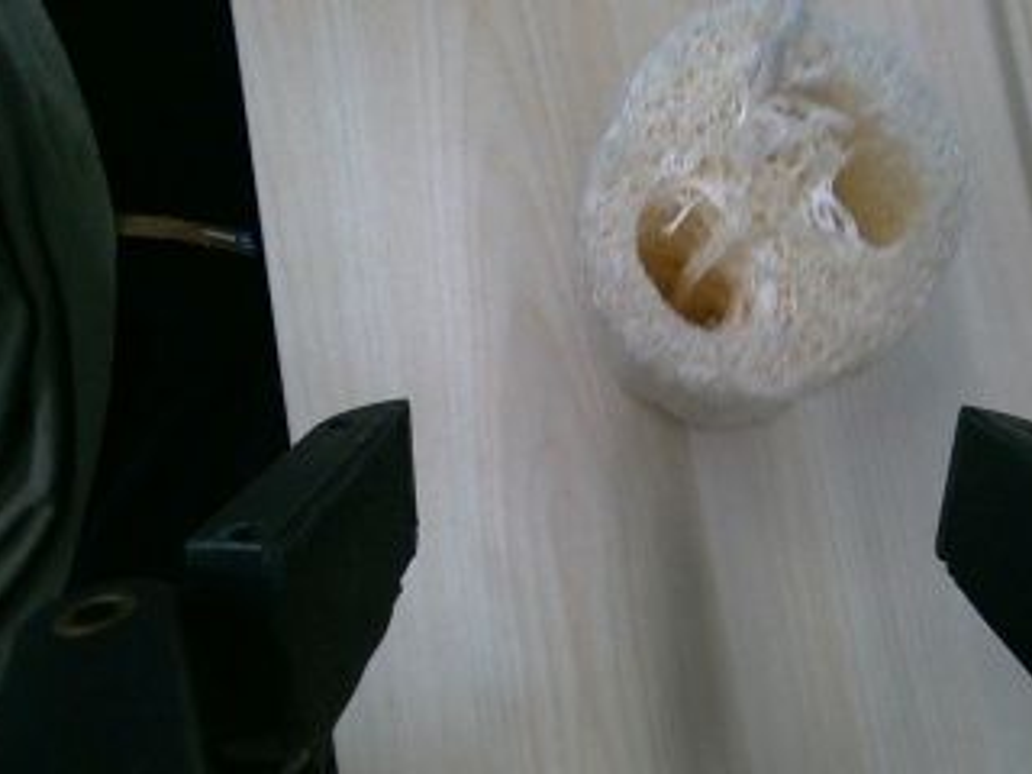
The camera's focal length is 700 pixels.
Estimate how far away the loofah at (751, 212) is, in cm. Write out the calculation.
True size: about 5.3 cm
Opposite edges: (604, 139), (924, 299)
Apparent size = sqrt((924 - 604)^2 + (299 - 139)^2) = 358 px
Distance from the camera = focal length * true size / apparent size = 700 * 5.3 / 358 = 10.4 cm
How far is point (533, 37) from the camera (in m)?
0.197
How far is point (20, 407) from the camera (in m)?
0.253
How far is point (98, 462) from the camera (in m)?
0.277
